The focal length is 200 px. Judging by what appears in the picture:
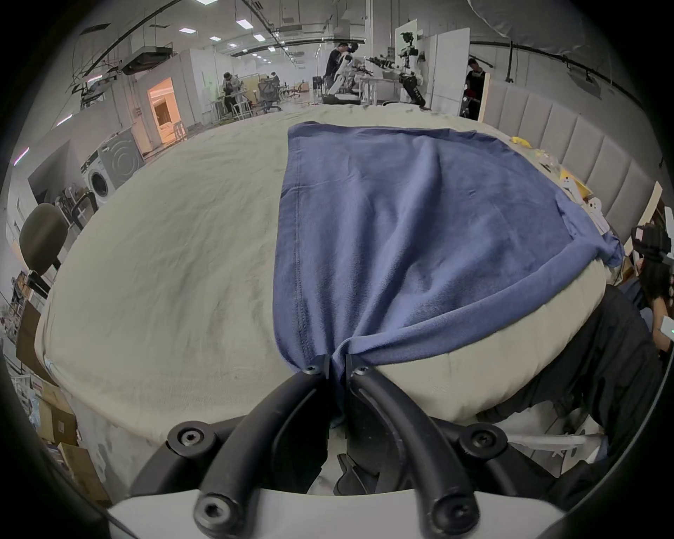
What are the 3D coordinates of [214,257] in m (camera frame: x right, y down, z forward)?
(-0.109, -0.011, 0.156)

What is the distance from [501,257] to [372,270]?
0.413 feet

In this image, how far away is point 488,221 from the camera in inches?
6.82

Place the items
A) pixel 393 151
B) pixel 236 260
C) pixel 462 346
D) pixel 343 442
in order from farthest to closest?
1. pixel 393 151
2. pixel 236 260
3. pixel 462 346
4. pixel 343 442

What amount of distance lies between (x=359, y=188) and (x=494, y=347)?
0.187 meters

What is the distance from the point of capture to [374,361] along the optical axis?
0.102 metres

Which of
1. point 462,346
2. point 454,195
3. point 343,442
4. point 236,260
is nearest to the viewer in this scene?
point 343,442

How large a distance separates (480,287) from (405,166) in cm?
20.4

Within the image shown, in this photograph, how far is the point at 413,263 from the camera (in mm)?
141

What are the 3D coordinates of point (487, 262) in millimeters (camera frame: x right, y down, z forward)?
(128, -7, 140)

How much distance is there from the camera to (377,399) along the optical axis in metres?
0.065

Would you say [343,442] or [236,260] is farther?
[236,260]

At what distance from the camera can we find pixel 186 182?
0.275m

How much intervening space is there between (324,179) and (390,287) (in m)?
0.153

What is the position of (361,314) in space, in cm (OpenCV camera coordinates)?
(1.5, 2.7, 12.0)

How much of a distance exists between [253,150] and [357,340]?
394 millimetres

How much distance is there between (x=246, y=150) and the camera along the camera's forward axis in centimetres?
33.0

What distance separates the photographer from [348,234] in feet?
0.519

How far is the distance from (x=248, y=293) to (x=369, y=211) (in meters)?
0.123

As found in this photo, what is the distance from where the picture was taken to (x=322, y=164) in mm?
245

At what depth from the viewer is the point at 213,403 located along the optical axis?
8.7cm

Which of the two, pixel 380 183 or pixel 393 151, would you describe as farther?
pixel 393 151

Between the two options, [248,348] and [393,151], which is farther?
[393,151]
